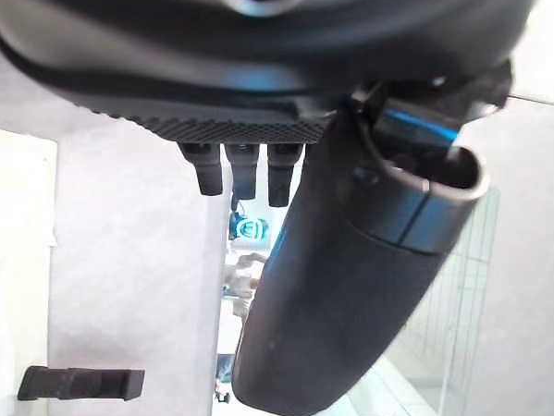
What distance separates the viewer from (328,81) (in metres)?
0.048

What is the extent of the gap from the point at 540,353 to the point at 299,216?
99.1cm

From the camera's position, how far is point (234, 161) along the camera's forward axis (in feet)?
0.498

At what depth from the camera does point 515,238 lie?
65.9cm

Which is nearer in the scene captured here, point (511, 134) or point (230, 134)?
point (230, 134)

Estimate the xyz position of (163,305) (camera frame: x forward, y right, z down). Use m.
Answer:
(0.562, -0.228, 0.197)

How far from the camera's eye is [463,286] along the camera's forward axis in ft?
2.177

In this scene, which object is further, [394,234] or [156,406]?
[156,406]

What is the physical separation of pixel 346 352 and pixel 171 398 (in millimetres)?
659

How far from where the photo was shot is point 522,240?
662 millimetres

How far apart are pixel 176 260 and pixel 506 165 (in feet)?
2.509

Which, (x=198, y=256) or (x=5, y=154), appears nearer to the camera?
(x=5, y=154)

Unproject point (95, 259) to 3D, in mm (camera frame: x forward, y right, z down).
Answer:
(538, -344, 98)

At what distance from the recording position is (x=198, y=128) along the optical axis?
0.257ft

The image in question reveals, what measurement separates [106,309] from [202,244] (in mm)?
218

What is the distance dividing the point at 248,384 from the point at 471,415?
2.962 ft

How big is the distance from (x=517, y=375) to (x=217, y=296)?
2.581ft

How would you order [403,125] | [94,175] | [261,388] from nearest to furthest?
[403,125]
[261,388]
[94,175]

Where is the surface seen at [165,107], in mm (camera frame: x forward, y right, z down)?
(60, -23, -21)

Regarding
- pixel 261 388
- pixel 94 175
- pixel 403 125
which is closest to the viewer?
pixel 403 125

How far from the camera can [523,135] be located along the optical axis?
654mm

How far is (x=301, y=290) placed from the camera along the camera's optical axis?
0.066 meters

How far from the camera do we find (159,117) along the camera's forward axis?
6.9 centimetres
